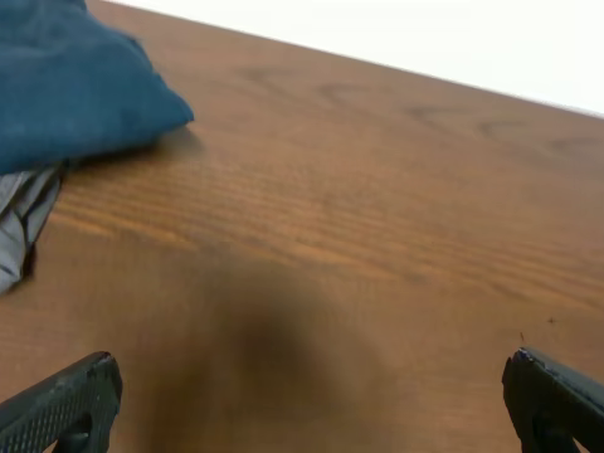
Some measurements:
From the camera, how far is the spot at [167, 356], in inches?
9.9in.
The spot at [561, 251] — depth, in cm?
38.5cm.
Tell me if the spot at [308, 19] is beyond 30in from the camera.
No.
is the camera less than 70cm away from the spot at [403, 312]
Yes.
